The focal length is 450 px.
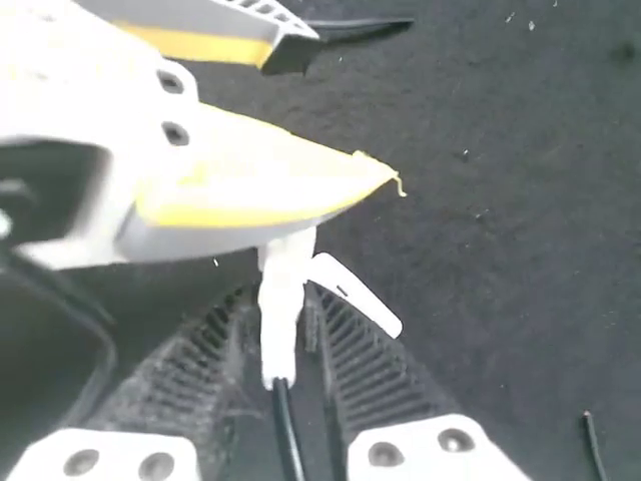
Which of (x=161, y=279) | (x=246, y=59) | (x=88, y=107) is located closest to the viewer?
(x=88, y=107)

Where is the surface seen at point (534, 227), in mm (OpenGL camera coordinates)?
(110, 3, -230)

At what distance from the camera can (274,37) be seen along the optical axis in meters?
0.12

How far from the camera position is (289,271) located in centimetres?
12.0

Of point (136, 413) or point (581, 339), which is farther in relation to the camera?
point (581, 339)

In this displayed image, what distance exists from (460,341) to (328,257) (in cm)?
7.5

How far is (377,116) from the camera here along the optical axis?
0.23 m

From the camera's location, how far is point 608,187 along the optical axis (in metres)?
0.24

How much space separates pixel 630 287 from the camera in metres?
0.23

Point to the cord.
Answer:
(284, 432)

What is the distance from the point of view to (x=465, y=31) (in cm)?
23.8

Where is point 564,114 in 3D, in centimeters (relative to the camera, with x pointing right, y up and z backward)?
(13.1, 6.3, -24.0)

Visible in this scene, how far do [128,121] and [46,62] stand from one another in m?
0.01

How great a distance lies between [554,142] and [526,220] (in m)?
0.04

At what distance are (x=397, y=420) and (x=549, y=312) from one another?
0.18m

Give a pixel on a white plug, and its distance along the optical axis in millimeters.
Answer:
(280, 331), 116 millimeters

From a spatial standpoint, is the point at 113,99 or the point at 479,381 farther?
the point at 479,381

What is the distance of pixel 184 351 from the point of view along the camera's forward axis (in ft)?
0.32

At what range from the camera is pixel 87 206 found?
69 millimetres
